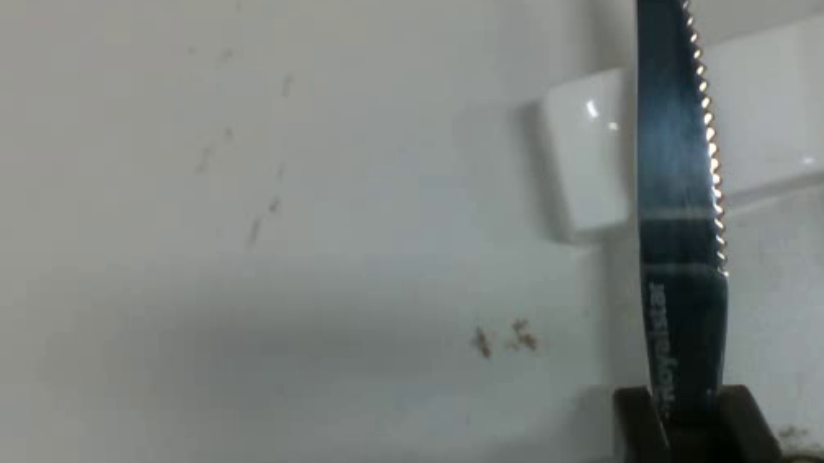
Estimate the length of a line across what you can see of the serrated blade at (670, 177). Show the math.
Real size ~ 1.5 cm
Edges: (636, 180), (719, 175)
Size in pixels = sqrt((719 - 636)**2 + (180 - 175)**2) = 83 px
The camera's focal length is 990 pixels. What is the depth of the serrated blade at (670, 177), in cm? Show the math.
Distance = focal length * real size / size in pixels = 990 * 1.5 / 83 = 17.9 cm
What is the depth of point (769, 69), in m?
0.19
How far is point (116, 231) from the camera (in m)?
0.22
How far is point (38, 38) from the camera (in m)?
0.22
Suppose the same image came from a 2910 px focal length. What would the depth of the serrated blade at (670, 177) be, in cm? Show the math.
Distance = focal length * real size / size in pixels = 2910 * 1.5 / 83 = 52.6 cm
